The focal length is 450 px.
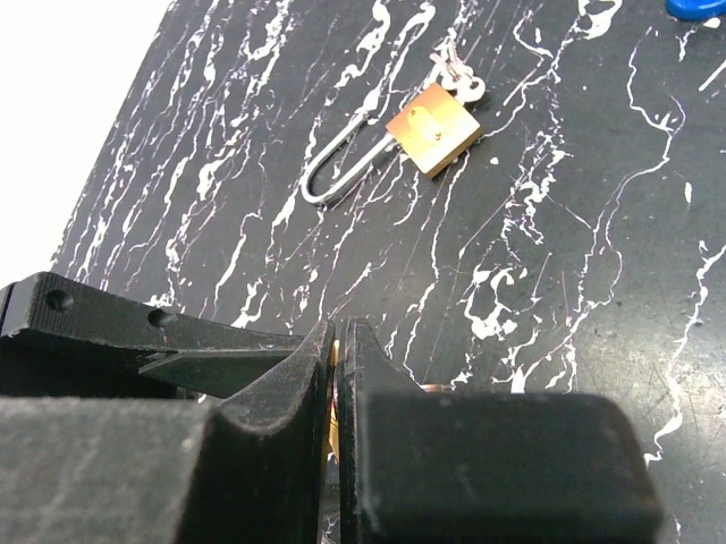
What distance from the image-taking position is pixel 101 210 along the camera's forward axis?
538 mm

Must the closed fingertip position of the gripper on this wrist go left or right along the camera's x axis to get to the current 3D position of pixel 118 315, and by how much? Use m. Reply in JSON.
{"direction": "left", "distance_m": 0.077}

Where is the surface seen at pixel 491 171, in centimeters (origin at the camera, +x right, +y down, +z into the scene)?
(7.8, -6.4, 27.3)

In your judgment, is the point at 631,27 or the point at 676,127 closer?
the point at 676,127

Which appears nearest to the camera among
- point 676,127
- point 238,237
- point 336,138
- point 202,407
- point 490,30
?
point 202,407

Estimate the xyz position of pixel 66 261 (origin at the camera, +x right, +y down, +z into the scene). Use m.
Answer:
(-0.371, -0.019, 0.551)

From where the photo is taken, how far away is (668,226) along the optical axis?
214 mm

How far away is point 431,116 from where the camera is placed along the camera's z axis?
0.950 ft

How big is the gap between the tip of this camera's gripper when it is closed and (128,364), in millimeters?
79

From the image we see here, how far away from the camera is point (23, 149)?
0.55 m

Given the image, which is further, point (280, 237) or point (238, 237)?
point (238, 237)

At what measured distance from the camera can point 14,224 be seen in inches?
22.19

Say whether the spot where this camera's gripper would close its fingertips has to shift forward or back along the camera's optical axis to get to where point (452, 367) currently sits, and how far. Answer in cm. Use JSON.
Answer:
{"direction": "forward", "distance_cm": 10.3}

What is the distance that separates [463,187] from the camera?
0.921 ft

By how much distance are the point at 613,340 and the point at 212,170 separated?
0.37 m

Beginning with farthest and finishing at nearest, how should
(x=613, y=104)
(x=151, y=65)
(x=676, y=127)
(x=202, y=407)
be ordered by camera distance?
(x=151, y=65) → (x=613, y=104) → (x=676, y=127) → (x=202, y=407)

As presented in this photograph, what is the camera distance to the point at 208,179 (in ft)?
1.42

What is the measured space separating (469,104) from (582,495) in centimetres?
29.8

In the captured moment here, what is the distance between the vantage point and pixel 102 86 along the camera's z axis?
59.0cm

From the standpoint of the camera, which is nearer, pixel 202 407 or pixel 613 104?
pixel 202 407

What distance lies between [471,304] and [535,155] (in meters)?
0.10

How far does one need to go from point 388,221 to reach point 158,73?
17.23 inches

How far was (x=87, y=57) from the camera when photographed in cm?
57.1

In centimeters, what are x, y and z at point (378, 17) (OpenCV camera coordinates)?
(1.2, -21.5, 36.8)

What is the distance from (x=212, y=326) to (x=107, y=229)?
43.0cm

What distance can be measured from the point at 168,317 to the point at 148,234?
1.125 ft

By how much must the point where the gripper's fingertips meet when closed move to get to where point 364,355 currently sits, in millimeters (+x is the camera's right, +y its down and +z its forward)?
(8, 2, -43)
